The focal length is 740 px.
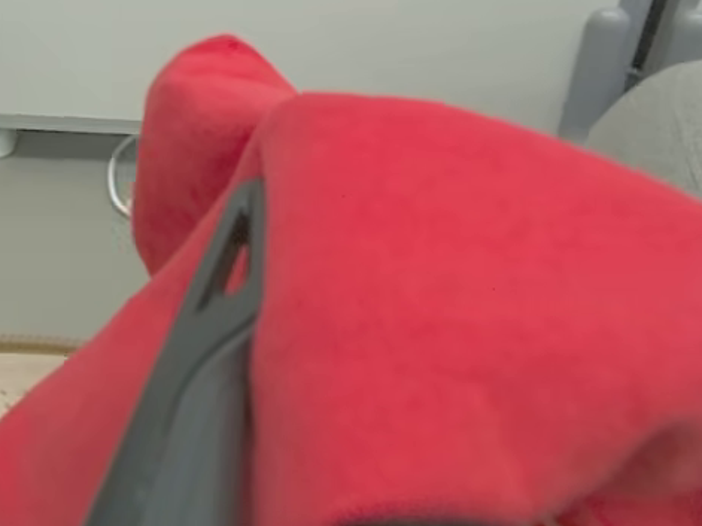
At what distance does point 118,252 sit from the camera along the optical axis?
0.765 m

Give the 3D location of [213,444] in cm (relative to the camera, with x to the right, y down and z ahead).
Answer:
(-1.2, 1.6, 6.6)

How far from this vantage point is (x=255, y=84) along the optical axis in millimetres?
115

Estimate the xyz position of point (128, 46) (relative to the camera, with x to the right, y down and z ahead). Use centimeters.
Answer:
(-23.3, -22.6, 72.7)

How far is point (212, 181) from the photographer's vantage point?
0.116 meters

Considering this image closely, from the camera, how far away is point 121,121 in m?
0.797

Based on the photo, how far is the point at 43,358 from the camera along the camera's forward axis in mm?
492

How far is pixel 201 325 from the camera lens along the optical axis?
0.252 feet

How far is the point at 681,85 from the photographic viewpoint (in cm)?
43.0

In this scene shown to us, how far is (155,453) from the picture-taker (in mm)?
64

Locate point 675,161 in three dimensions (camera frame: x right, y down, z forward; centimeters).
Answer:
(16.8, -5.3, 38.5)

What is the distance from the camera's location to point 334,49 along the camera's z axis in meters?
0.721
